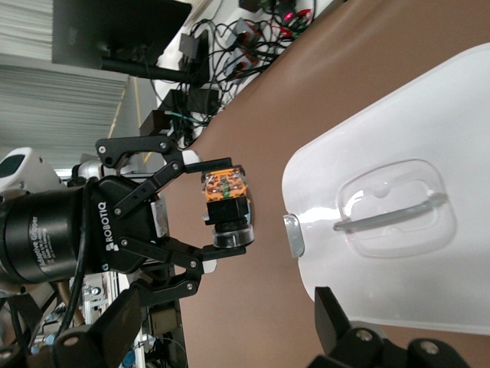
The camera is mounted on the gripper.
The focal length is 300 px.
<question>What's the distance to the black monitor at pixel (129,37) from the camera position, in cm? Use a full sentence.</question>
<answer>The black monitor at pixel (129,37) lies at roughly 90.1 cm from the camera.</answer>
